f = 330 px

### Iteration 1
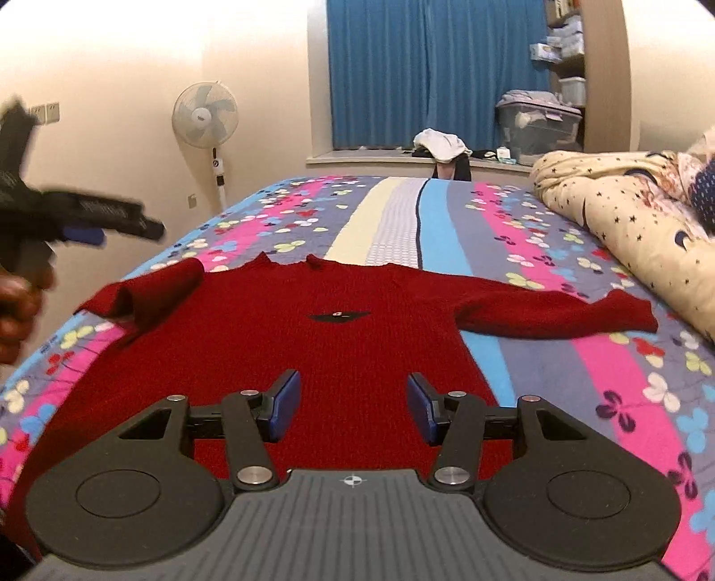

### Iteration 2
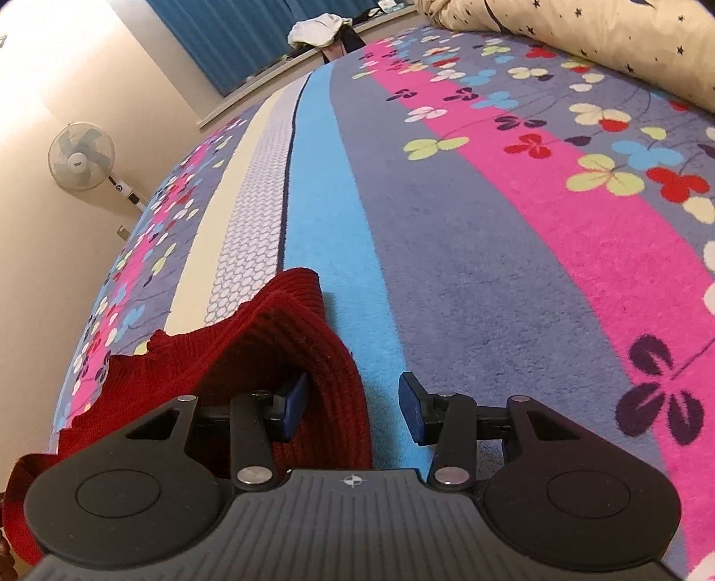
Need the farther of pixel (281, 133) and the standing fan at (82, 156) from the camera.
the standing fan at (82, 156)
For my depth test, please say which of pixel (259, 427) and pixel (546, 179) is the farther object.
pixel (546, 179)
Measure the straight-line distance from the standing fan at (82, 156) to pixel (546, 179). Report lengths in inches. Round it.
81 inches
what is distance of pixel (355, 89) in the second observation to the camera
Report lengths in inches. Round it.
26 inches
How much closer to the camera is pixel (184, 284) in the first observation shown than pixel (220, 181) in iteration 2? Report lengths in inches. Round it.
7 inches
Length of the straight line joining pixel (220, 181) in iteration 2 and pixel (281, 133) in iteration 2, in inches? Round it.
7 inches
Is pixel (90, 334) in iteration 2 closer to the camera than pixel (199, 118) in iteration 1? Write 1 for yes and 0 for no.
1
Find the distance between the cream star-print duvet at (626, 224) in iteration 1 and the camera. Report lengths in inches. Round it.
25 inches
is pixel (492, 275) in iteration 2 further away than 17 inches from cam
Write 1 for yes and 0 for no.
0
